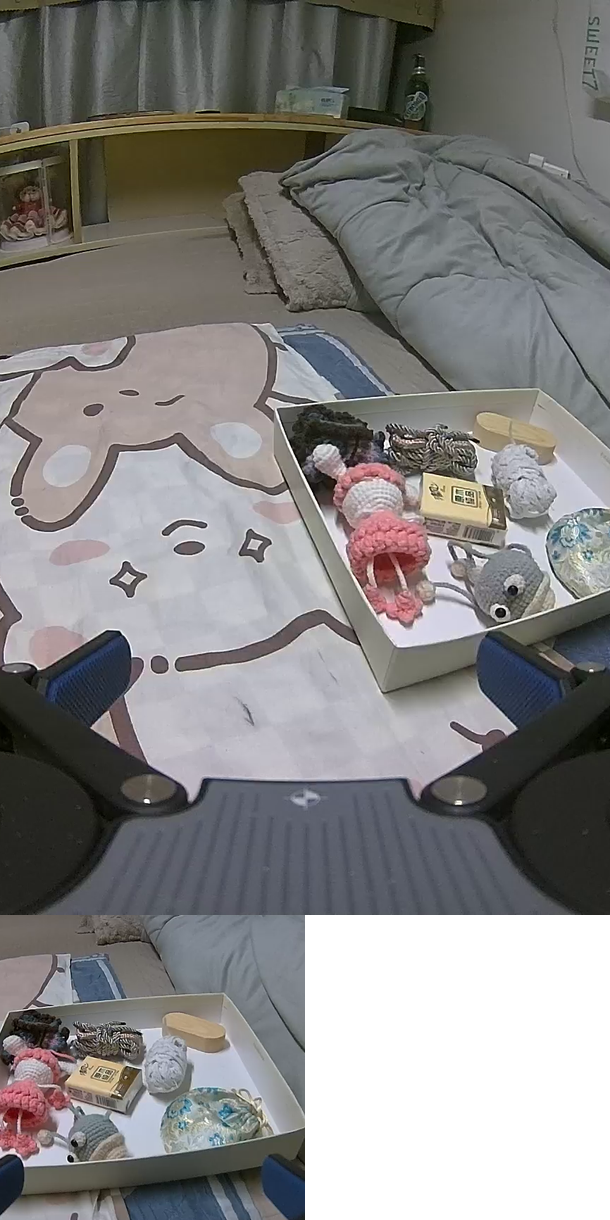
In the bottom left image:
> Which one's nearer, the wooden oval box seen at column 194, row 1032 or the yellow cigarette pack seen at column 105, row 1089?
the yellow cigarette pack
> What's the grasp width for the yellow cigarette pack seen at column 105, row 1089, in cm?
approx. 7.8 cm
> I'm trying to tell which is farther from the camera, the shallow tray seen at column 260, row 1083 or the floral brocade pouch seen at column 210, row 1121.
the shallow tray
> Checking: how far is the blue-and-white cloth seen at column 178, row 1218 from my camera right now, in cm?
approx. 30.7 cm
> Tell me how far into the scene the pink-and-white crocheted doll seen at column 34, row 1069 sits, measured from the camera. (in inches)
approx. 15.6 in
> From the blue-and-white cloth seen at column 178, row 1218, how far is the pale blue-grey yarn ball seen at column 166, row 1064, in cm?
approx. 17.0 cm
